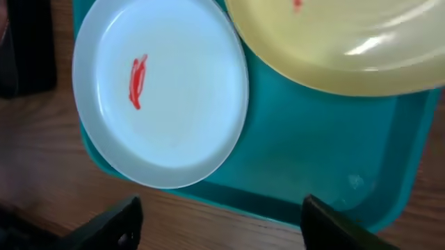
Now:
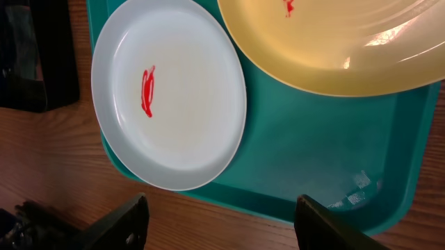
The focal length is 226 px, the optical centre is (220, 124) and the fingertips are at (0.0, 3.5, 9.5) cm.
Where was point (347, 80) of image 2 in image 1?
[349, 78]
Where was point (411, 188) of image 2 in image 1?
[407, 189]
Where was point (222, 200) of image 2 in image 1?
[212, 199]
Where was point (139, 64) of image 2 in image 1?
[128, 51]
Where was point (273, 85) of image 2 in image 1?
[275, 80]
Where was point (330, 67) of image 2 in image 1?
[332, 64]
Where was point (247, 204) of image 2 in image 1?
[239, 203]
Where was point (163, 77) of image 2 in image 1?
[156, 67]
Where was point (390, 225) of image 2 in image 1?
[384, 225]
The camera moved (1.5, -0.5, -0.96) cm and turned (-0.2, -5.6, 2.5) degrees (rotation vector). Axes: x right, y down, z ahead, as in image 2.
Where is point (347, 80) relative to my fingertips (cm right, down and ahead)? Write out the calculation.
In image 1: (349, 78)
Lens distortion: small
Without the rotation = (349, 78) rotated by (0.2, 5.6, -2.5) degrees = (378, 68)
Parallax in x = 378 - 347 = 31 px
Pixels from centre = 378 - 220 = 158 px
Depth = (focal length × move right - pixels from centre × move ahead) / parallax = (226 × 1.5 - 158 × (-0.96)) / 31 = (339 - (-151.68)) / 31 = 490.68 / 31 = 15.8 cm
Right of the camera = (x - centre x) × depth / focal length = (347 - 220) × 15.8 / 226 = 8.9 cm
Down from the camera = (y - centre y) × depth / focal length = (80 - 124) × 15.8 / 226 = -3.1 cm
Offset = (right, down, depth) - fingertips = (8.9, -3.1, 15.8) - (0.0, 3.5, 9.5) = (8.9, -6.6, 6.3) cm
Between the fingers? no
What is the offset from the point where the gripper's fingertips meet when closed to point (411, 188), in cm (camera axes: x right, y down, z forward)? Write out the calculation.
In image 1: (407, 189)
Lens distortion: small
Without the rotation = (407, 189) rotated by (0.2, 5.6, -2.5) degrees = (450, 185)
Parallax in x = 450 - 411 = 39 px
Pixels from centre = 450 - 220 = 230 px
Depth = (focal length × move right - pixels from centre × move ahead) / parallax = (226 × 1.5 - 230 × (-0.96)) / 39 = (339 - (-220.8)) / 39 = 559.8 / 39 = 14.4 cm
Right of the camera ≈ 12.4 cm
Down from the camera ≈ 4.2 cm
Offset = (right, down, depth) - fingertips = (12.4, 4.2, 14.4) - (0.0, 3.5, 9.5) = (12.4, 0.7, 4.9) cm
Between the fingers? no
